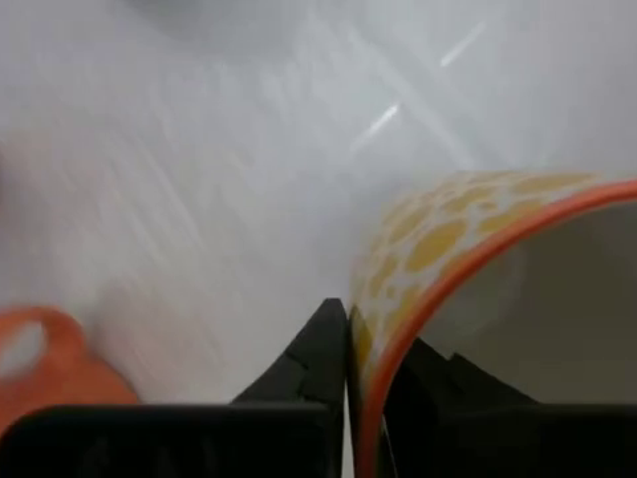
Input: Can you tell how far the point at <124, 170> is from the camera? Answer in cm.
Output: 24.4 cm
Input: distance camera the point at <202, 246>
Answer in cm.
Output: 23.9 cm
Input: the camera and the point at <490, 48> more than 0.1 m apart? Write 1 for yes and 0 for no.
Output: 1
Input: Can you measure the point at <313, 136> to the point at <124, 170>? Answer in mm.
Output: 112 mm
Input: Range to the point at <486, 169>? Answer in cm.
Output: 20.9 cm
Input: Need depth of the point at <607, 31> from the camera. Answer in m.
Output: 0.197 m
